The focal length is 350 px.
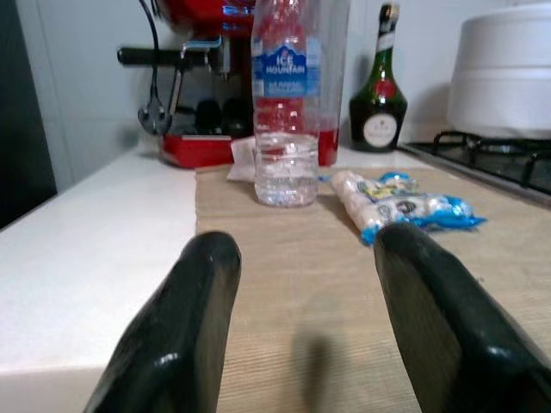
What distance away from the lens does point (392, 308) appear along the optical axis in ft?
0.301

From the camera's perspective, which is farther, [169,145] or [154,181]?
[169,145]

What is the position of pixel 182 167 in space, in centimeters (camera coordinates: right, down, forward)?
(-12.4, -5.5, 45.6)

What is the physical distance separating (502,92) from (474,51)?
0.265 ft

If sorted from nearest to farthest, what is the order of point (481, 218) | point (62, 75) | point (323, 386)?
point (323, 386)
point (481, 218)
point (62, 75)

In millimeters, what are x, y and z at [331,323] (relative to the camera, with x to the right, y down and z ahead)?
(28, 58, 177)

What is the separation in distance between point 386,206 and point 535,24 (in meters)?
0.407

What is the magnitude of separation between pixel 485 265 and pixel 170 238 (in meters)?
0.224

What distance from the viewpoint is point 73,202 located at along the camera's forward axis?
1.058 ft

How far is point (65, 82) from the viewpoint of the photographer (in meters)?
0.645

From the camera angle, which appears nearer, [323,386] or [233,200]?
[323,386]

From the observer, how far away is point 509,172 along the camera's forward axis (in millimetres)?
458

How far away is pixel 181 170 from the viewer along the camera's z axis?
439 millimetres

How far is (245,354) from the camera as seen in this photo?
15.6 centimetres

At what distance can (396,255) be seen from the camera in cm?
8.5

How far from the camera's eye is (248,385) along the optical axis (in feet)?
0.469

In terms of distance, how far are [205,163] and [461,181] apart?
1.104ft

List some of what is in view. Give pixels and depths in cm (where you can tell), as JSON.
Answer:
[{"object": "beige mat", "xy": [293, 284], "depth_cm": 20.7}, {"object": "blue snack pack", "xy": [398, 206], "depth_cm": 29.0}, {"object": "clear water bottle", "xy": [286, 111]}]
